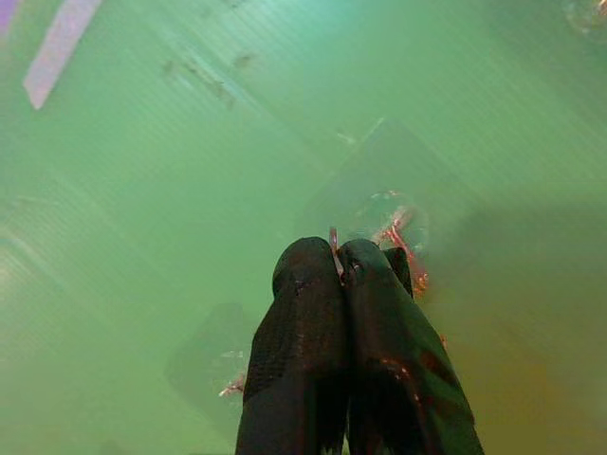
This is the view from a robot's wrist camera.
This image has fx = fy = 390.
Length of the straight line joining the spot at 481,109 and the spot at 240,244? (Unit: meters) 0.104
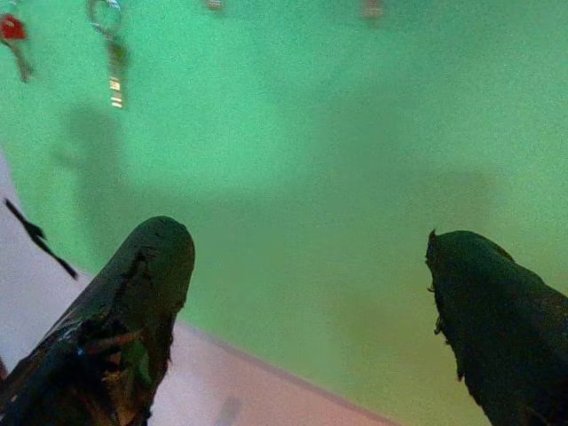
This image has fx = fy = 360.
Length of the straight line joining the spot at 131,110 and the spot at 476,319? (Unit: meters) 0.276
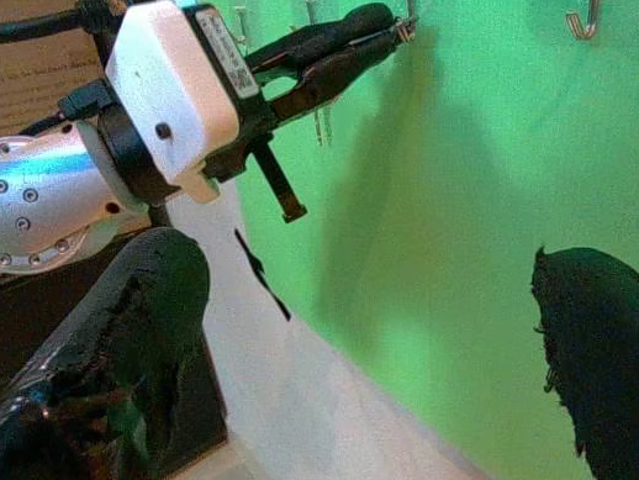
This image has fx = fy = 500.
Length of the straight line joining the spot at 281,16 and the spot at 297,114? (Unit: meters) 0.165
